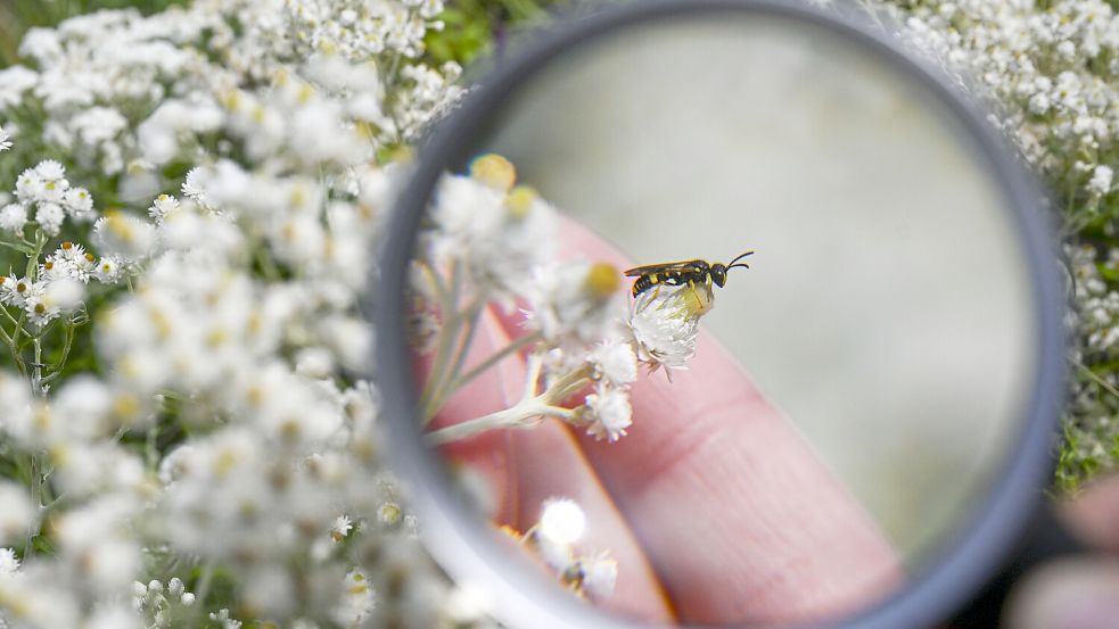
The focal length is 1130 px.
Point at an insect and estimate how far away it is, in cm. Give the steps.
Position in the image: (682, 273)
Edges: (626, 275), (748, 265)
Size in the image = sqrt((748 - 626)^2 + (275 - 265)^2) = 122 px
True size ≈ 1.2 cm
Depth = focal length * true size / size in the image = 1130 * 1.2 / 122 = 11.1 cm
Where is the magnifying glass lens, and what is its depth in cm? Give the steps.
Position in the image: (723, 320)
Edges: (413, 247), (1028, 397)
Size in the image = sqrt((1028 - 413)^2 + (397 - 247)^2) = 633 px
True size ≈ 6.0 cm
Depth = focal length * true size / size in the image = 1130 * 6.0 / 633 = 10.7 cm
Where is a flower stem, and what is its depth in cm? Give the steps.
Position in the image: (519, 410)
Edges: (429, 444), (590, 380)
Size in the image = sqrt((590 - 429)^2 + (444 - 380)^2) = 173 px
True size ≈ 1.5 cm
Depth = focal length * true size / size in the image = 1130 * 1.5 / 173 = 9.8 cm
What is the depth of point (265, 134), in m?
0.100
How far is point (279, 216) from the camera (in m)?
0.097
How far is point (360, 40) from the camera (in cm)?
13.9
